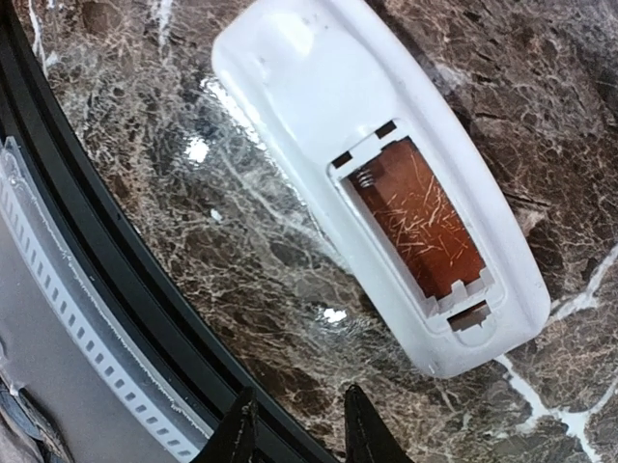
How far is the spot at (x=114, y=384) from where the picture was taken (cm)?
Approximately 18.6 centimetres.
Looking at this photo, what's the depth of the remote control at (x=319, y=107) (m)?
Looks like 0.079 metres.
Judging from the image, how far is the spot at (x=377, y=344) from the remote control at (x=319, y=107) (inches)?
Estimated: 3.4 inches.
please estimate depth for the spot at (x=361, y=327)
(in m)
That's 0.116 metres.
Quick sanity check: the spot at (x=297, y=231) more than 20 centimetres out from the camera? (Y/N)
N
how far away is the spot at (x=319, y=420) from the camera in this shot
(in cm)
It's 13.7 centimetres away.
